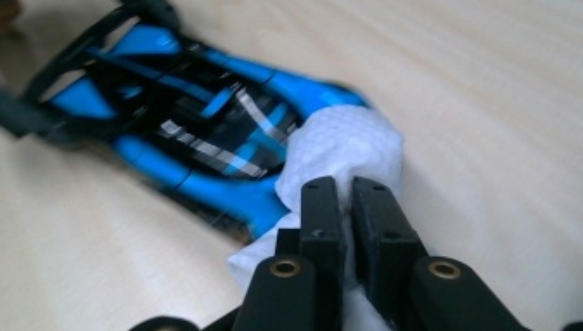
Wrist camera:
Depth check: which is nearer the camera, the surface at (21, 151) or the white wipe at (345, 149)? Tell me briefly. The nearer one is the white wipe at (345, 149).
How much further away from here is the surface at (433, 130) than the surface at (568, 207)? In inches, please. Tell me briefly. by 1.1 inches
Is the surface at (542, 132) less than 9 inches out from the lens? Yes.
